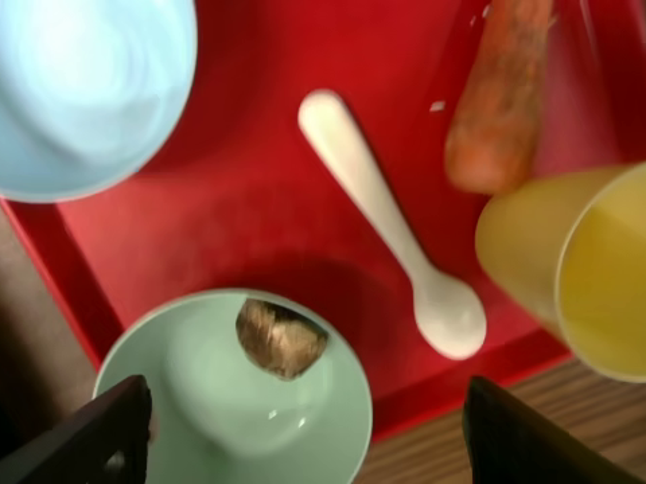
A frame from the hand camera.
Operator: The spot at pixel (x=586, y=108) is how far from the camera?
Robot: ~8.6 in
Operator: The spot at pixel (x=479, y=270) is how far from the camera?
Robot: ~9.0 in
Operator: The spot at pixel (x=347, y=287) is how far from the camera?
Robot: ~8.8 in
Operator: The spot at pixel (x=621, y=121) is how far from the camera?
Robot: ~8.6 in
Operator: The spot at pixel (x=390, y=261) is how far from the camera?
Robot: ~8.8 in
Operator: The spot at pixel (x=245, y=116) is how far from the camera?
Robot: ~8.0 in
